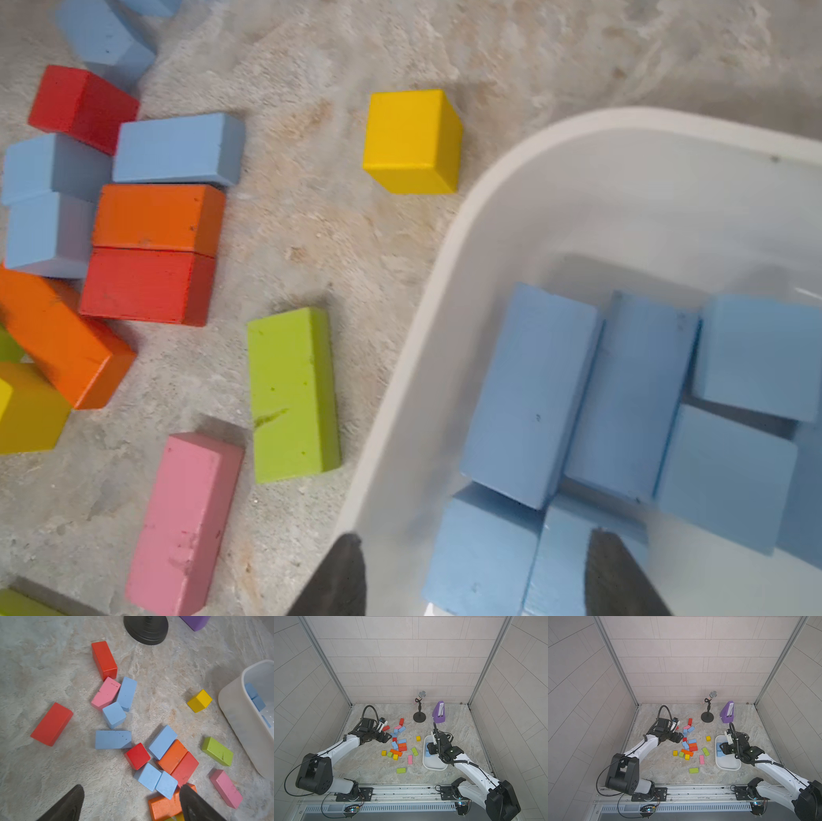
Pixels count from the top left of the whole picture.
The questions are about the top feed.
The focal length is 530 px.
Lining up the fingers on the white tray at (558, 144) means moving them 22 millimeters right and 47 millimeters up.
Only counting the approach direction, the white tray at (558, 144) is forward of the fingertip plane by 84 millimeters.
